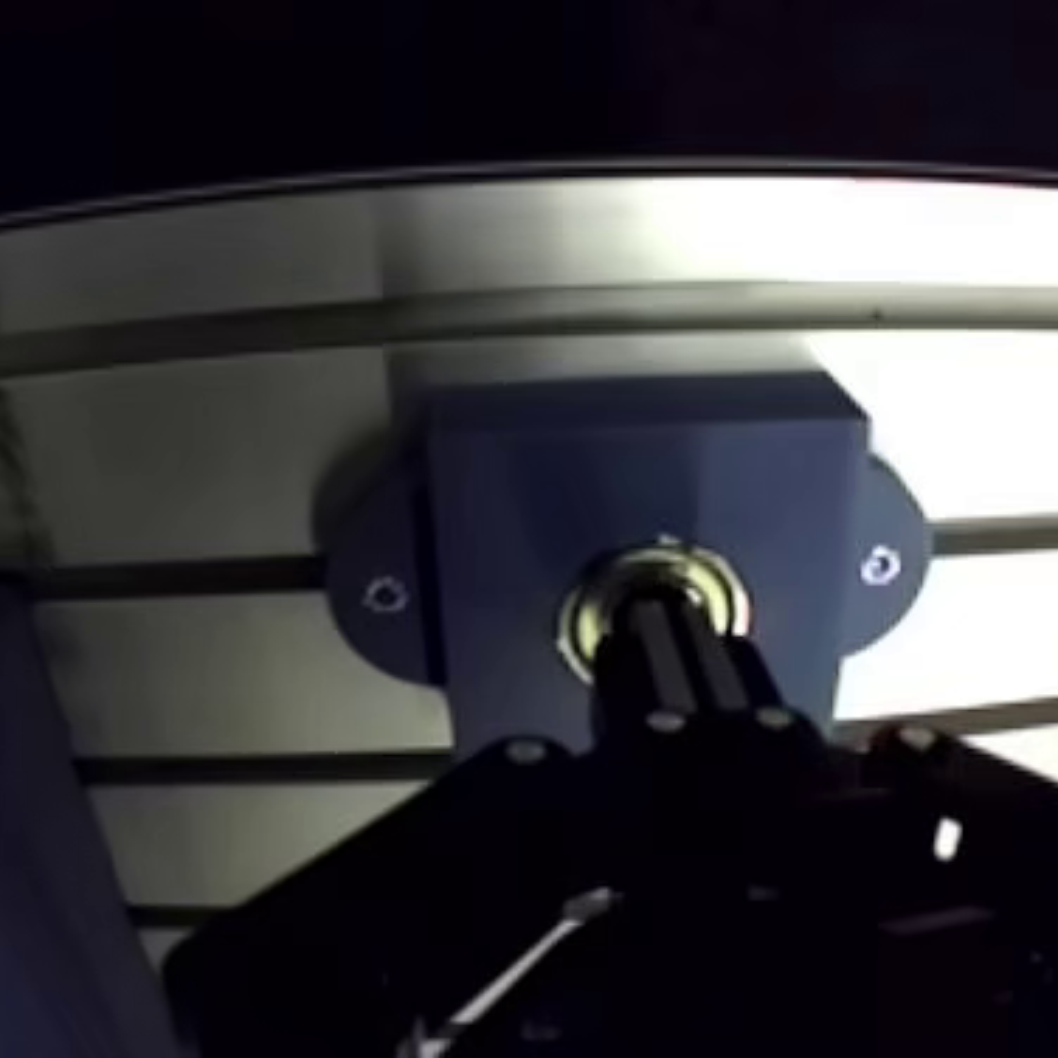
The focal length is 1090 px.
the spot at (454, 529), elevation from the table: 2.7 cm
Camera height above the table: 18.7 cm
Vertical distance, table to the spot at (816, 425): 2.4 cm
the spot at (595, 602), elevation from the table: 3.0 cm
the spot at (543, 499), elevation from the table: 2.6 cm
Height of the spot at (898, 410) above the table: 0.0 cm
